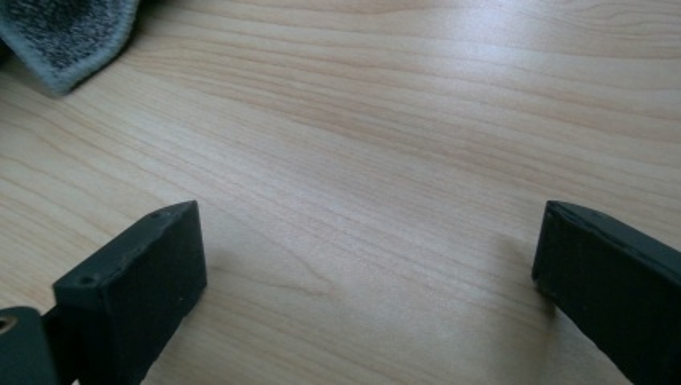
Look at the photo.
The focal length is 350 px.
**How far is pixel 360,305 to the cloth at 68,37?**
Looks like 14.0 cm.

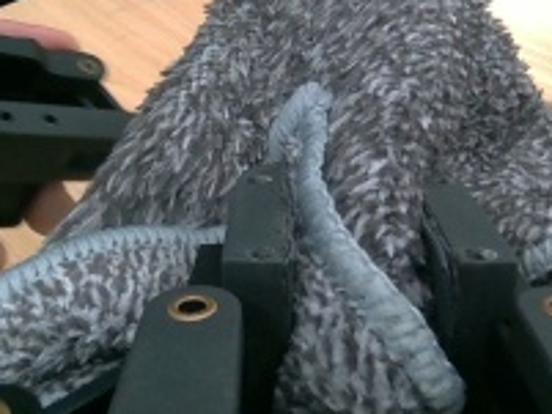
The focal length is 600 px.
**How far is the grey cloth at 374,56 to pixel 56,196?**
Looks like 10.1 cm.

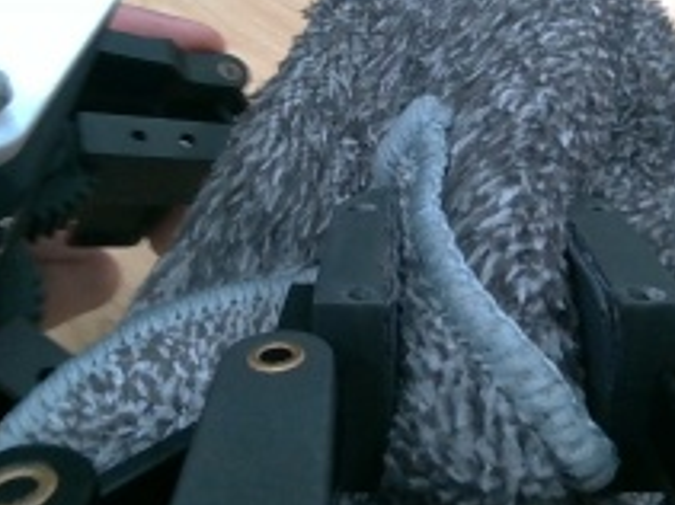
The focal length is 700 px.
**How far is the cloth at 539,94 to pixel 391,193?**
Looks like 2.8 cm.

